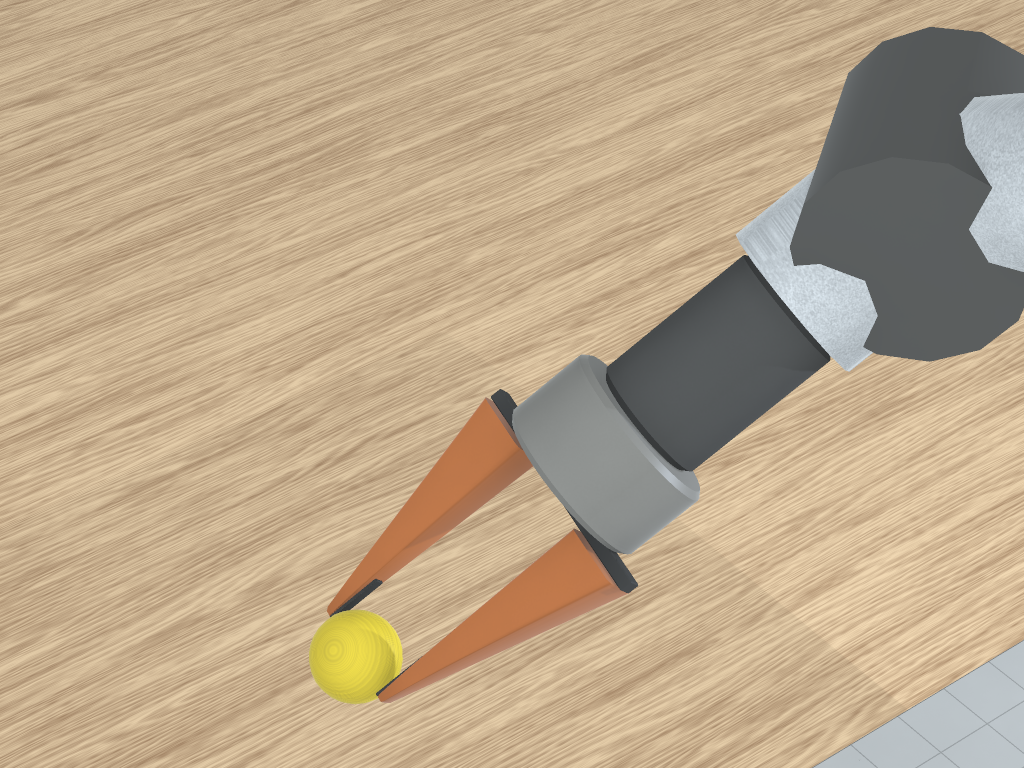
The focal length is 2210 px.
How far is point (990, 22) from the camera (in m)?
3.644
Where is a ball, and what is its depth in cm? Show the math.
Location: (355, 656)
Endpoints: (324, 690), (385, 620)
Size in the image = sqrt((385 - 324)^2 + (690 - 620)^2) = 93 px
Real size: about 3.9 cm
Distance from the camera = focal length * real size / size in the image = 2210 * 3.9 / 93 = 92.7 cm
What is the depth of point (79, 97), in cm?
359.6
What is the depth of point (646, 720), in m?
2.443
